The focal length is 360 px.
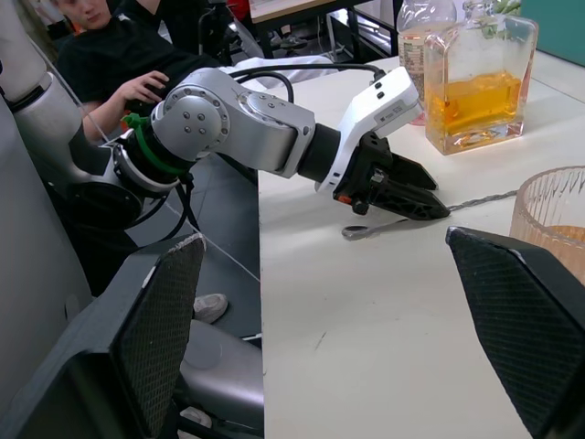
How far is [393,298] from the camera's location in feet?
0.870

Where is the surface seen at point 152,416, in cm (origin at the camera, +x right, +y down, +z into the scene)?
(-2.7, 3.9, 6.8)

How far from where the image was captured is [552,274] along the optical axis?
6.8cm

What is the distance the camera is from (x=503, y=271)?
0.077m

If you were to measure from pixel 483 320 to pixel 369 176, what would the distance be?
21.4 cm

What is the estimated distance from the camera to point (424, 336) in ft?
0.776

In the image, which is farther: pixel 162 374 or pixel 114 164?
pixel 114 164

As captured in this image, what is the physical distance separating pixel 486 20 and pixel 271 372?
0.368 meters

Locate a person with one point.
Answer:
[111, 55]

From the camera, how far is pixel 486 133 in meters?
0.386

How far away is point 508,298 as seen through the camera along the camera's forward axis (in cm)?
7.6

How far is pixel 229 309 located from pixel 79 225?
0.908m

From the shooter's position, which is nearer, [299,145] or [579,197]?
[579,197]

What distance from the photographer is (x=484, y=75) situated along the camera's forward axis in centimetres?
35.3

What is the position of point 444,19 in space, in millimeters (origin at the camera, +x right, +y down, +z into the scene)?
(169, -216, 390)

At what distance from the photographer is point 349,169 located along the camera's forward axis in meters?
0.292

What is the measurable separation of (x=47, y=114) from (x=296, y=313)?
0.249 meters

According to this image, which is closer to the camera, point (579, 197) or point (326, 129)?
point (579, 197)
